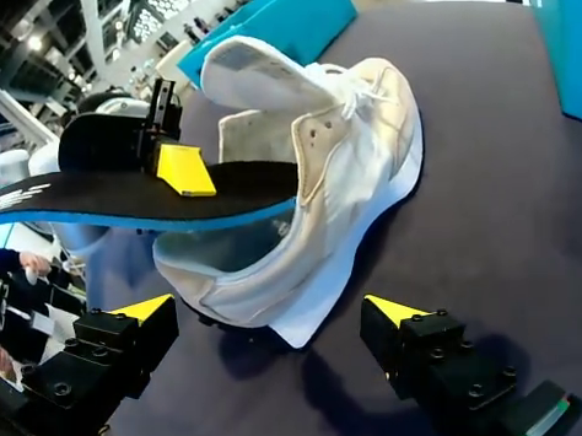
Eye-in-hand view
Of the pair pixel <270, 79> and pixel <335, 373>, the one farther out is pixel <335, 373>.
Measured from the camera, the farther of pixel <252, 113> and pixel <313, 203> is pixel <252, 113>.
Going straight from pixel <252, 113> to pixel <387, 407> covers 22.8 cm.
